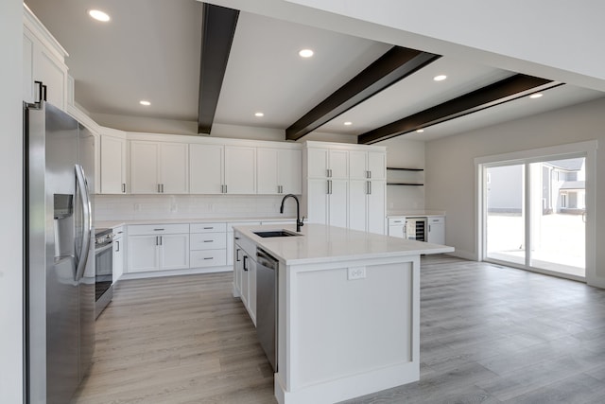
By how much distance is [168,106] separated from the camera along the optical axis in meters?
4.46

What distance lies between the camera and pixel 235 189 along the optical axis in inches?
209

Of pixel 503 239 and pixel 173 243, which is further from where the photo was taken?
pixel 503 239

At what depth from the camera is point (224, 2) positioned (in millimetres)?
1442

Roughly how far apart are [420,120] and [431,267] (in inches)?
104

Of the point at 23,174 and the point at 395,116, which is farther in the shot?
the point at 395,116

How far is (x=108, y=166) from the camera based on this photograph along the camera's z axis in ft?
14.1

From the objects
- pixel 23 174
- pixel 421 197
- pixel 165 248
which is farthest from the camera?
pixel 421 197

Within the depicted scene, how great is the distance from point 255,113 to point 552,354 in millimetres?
4629

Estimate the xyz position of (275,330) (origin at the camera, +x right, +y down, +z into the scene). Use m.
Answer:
(-0.18, 0.87, 1.94)

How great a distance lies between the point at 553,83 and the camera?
3.02 metres

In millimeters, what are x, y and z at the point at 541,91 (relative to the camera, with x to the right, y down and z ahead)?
(2861, -1326, 3447)

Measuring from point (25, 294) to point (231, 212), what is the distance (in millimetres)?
4246

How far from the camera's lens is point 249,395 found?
184 centimetres

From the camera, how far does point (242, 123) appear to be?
5484 mm

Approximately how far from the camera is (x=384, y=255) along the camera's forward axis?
1.85m

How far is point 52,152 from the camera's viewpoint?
1438mm

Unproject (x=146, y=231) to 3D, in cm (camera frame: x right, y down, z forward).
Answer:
(-243, 46, 449)

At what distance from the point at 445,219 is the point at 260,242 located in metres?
5.66

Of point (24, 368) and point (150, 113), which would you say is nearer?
point (24, 368)

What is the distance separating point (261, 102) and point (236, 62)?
1.23 m

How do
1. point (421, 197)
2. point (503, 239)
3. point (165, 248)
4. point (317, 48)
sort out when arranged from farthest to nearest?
1. point (421, 197)
2. point (503, 239)
3. point (165, 248)
4. point (317, 48)

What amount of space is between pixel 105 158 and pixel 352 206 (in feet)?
14.0
